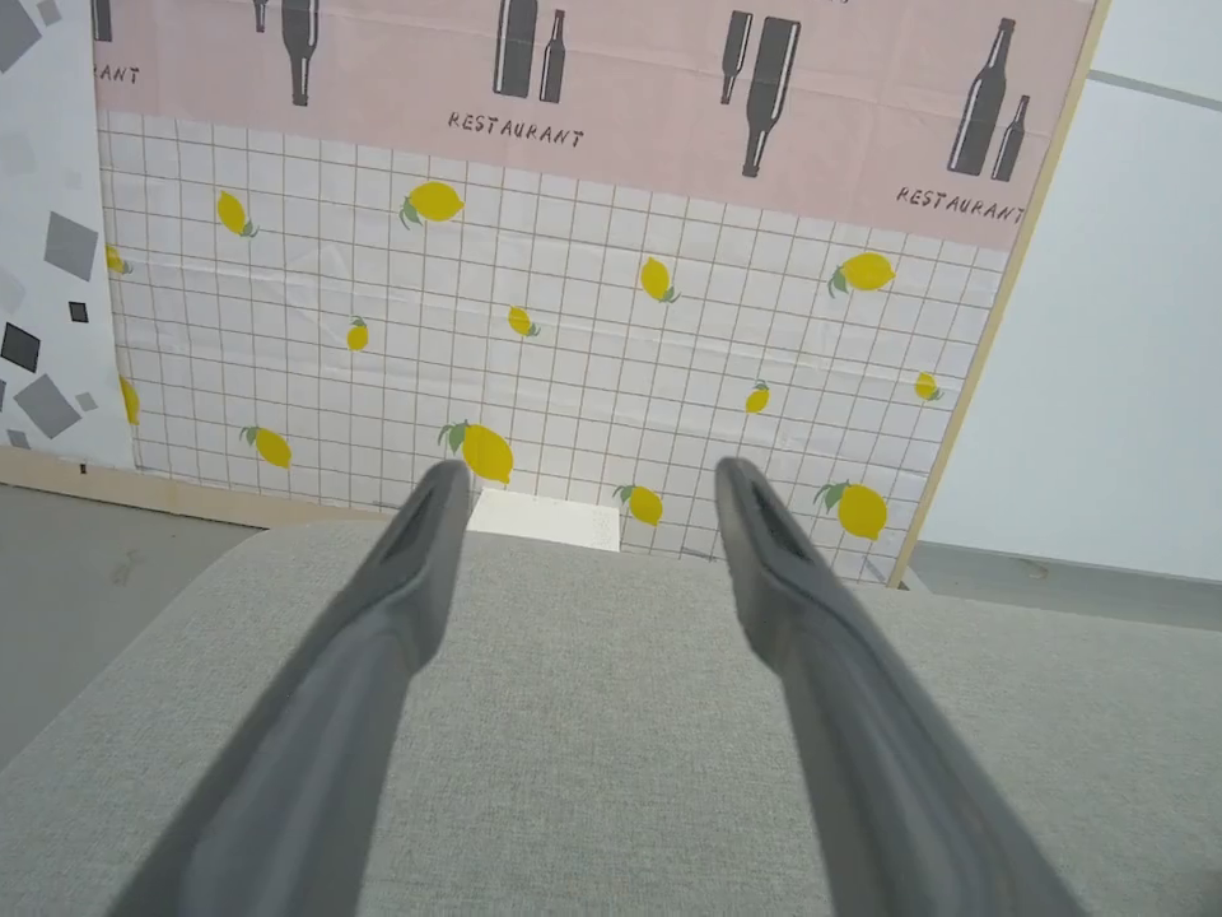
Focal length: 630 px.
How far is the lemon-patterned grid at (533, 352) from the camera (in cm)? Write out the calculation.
True size ≈ 126.2 cm
Endpoints: (113, 288), (949, 417)
Apparent size = √((949 − 113)² + (417 − 288)²) = 846 px
Depth = focal length × true size ÷ apparent size = 630 × 126.2 ÷ 846 = 94.0 cm
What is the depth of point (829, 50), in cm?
76.9
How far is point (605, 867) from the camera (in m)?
0.244
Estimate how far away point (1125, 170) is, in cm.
93.2
